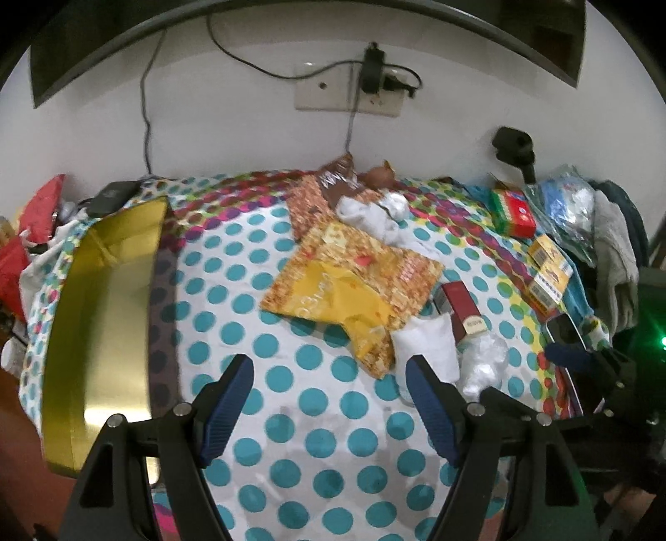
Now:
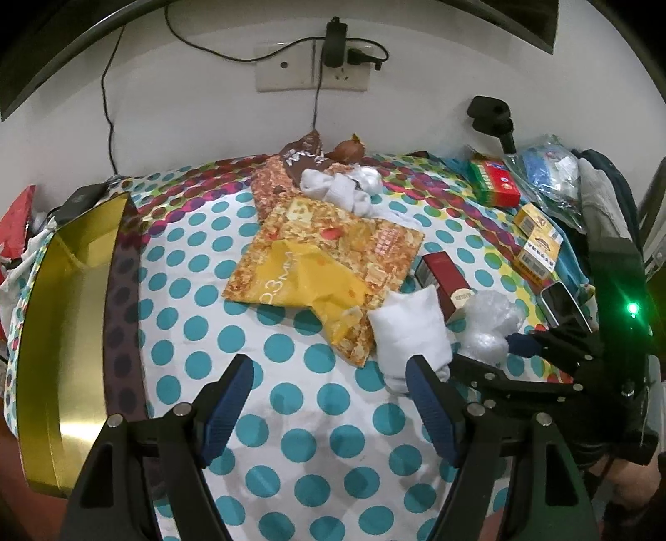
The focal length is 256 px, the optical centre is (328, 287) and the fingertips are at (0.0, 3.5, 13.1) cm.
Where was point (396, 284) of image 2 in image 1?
[417, 308]
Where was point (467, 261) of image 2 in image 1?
[481, 289]
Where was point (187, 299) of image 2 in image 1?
[224, 305]
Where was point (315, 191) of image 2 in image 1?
[351, 218]
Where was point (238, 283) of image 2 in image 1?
[275, 295]
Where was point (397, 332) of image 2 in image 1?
[414, 351]
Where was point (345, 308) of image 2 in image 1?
[371, 327]
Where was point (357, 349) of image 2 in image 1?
[378, 363]
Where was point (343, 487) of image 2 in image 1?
[355, 482]
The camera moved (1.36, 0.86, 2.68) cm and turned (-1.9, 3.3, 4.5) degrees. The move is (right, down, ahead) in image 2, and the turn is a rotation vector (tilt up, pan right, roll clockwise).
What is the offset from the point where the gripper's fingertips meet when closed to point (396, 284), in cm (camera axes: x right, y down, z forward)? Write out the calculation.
Same point in image 1: (417, 308)
Lens distortion: small
With the camera's turn undone = (417, 308) rotated by (1.9, -3.3, -4.5) degrees = (402, 293)
Shift in y = 293 - 284 = 9 px, too small to triangulate
Depth ≈ 19.7 cm
Right of the camera ≈ 5.4 cm
Down from the camera ≈ -0.3 cm
From the fingertips = (right, down, depth) - fingertips = (5.4, -0.3, 19.7) - (0.0, 3.5, 13.1) = (5.4, -3.8, 6.6) cm
Would closing now pinch that exact spot? no
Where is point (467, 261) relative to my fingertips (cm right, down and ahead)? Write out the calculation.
Same point in image 1: (481, 289)
Lens distortion: too large to triangulate
Depth ≈ 26.1 cm
Right of the camera ≈ 15.9 cm
Down from the camera ≈ -2.9 cm
From the fingertips = (right, down, depth) - fingertips = (15.9, -2.9, 26.1) - (0.0, 3.5, 13.1) = (15.9, -6.4, 13.0) cm
Would closing now pinch that exact spot? no
